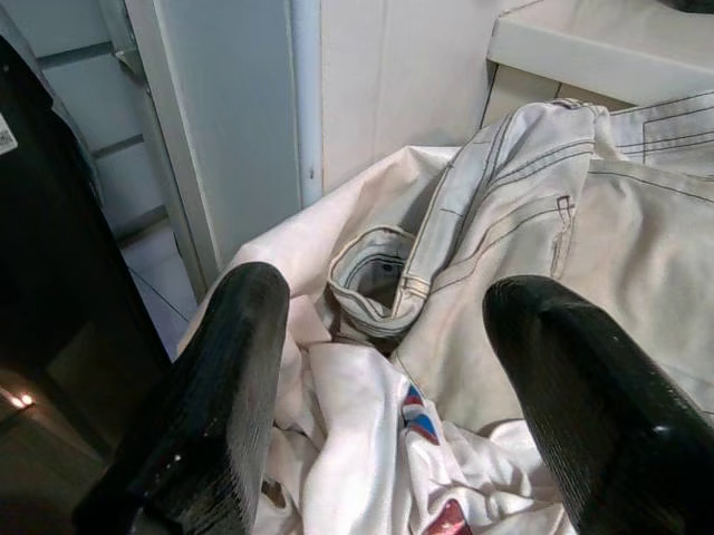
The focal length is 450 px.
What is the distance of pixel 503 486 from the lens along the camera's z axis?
0.233 meters

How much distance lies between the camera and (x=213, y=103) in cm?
32.2

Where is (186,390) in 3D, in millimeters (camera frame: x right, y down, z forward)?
(-23, 18, 62)

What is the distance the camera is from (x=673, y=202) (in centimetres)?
27.9

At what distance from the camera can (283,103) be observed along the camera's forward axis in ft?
0.878

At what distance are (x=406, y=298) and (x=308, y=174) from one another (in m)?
0.099

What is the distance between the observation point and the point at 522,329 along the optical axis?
0.089 metres

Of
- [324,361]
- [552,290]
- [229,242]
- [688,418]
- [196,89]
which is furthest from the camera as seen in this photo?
[229,242]

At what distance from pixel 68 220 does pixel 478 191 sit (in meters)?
0.342

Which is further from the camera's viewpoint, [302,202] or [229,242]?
[229,242]

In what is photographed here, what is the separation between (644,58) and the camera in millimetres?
335

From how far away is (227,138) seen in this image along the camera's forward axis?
33.3 centimetres

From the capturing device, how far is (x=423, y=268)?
0.280 meters

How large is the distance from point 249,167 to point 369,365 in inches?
6.71

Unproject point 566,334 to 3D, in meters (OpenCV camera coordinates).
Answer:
(0.034, 0.012, 0.074)

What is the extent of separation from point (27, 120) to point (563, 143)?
0.370 meters

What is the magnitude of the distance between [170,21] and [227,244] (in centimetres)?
19.1

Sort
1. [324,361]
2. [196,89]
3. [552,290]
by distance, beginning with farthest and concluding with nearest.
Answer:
[196,89] → [324,361] → [552,290]

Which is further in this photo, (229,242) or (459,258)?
(229,242)

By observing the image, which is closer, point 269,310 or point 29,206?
point 269,310

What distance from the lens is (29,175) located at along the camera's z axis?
350 mm

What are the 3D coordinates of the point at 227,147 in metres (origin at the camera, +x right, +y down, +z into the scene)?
(-0.097, -0.086, 0.339)

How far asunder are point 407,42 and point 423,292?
0.156 m
